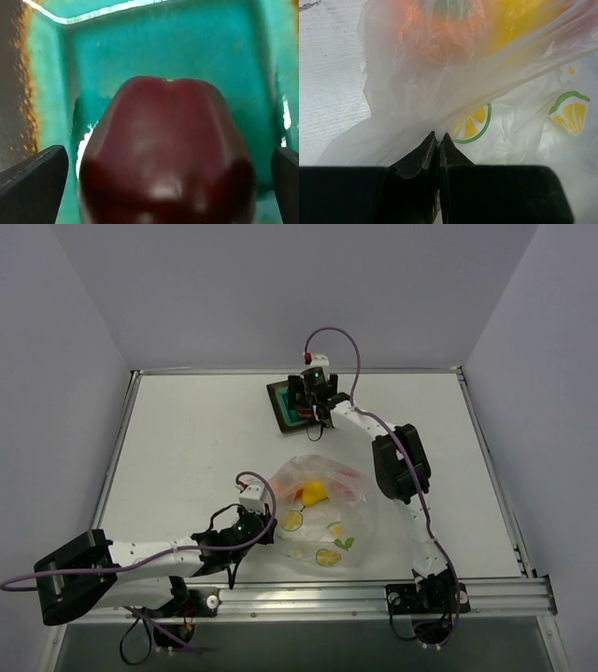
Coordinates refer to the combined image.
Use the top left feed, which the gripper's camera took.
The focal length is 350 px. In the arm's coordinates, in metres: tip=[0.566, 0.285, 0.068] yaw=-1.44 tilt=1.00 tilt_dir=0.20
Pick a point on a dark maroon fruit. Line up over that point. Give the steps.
Dark maroon fruit: pixel (165, 194)
Going straight down, the gripper lands at: (167, 153)
Offset right in the image ≈ 0.003 m
Offset up in the image ≈ -0.015 m
Image right, in the arm's axes = (cos(yaw), sin(yaw)) = (cos(-1.44), sin(-1.44)) = (0.130, -0.991)
Image up, in the arm's axes = (-sin(yaw), cos(yaw)) = (0.991, 0.130)
Move = offset right × image right + offset up × image up = 0.003 × (0.130, -0.991) + (-0.015) × (0.991, 0.130) = (-0.014, -0.005) m
Target = tip + move = (0.566, 0.285) + (-0.014, -0.005) = (0.552, 0.280) m
Length of the move = √((-0.014)² + (-0.005)²) = 0.015 m
Already lined up (within 0.02 m)? 0.015 < 0.02, so yes
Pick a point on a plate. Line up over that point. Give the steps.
Plate: pixel (4, 72)
Going straight down, the gripper lands at: (167, 153)
Offset right in the image ≈ -0.099 m
Offset up in the image ≈ 0.046 m
Image right, in the arm's axes = (cos(yaw), sin(yaw)) = (cos(-1.44), sin(-1.44)) = (0.130, -0.991)
Image up, in the arm's axes = (-sin(yaw), cos(yaw)) = (0.991, 0.130)
Move = offset right × image right + offset up × image up = -0.099 × (0.130, -0.991) + 0.046 × (0.991, 0.130) = (0.033, 0.104) m
Target = tip + move = (0.566, 0.285) + (0.033, 0.104) = (0.599, 0.389) m
Length of the move = √(0.033² + 0.104²) = 0.109 m
Already lined up (within 0.02 m)? 0.109 ≥ 0.02, so no
